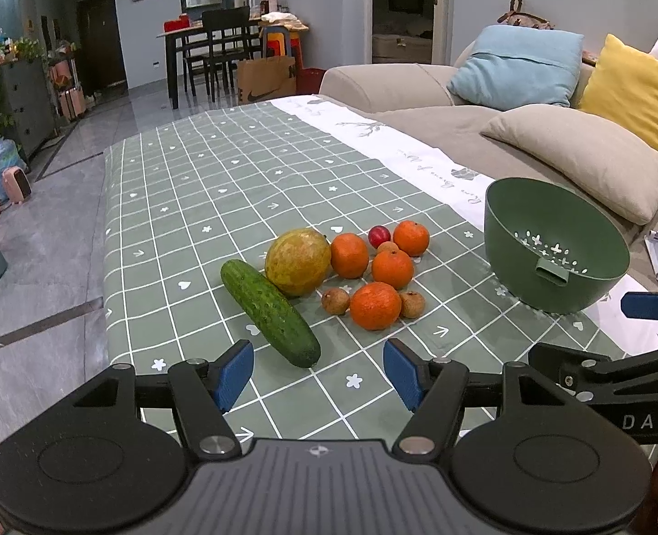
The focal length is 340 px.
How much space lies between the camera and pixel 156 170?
1.952 feet

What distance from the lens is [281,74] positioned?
2319 millimetres

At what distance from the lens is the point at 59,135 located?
8.409ft

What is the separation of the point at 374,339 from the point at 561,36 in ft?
4.070

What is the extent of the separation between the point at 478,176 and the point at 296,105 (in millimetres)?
585

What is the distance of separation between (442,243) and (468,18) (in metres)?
1.538

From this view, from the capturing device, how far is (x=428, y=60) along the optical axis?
3.177 meters

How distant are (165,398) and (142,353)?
239 millimetres

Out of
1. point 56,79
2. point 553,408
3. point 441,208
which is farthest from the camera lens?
point 56,79

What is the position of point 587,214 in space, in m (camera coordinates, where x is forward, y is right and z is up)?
(0.353, 0.345, 0.070)

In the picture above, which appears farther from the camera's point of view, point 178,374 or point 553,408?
point 178,374

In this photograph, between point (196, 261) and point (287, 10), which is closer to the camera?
point (196, 261)

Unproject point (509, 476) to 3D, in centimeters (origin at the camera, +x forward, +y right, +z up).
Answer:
(4.7, 3.3, -3.8)

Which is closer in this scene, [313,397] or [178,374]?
[178,374]

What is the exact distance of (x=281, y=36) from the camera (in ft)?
7.631

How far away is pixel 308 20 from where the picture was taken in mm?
2393

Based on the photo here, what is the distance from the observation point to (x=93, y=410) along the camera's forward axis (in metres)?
0.061

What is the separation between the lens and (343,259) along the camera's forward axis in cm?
34.4

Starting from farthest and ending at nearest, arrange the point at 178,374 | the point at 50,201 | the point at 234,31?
the point at 234,31, the point at 50,201, the point at 178,374

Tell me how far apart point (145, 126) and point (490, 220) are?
2.810m

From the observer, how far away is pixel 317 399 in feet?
0.847

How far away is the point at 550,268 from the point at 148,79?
16.823 ft

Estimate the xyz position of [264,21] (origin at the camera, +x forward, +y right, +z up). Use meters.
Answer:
(2.282, -0.528, 2.073)
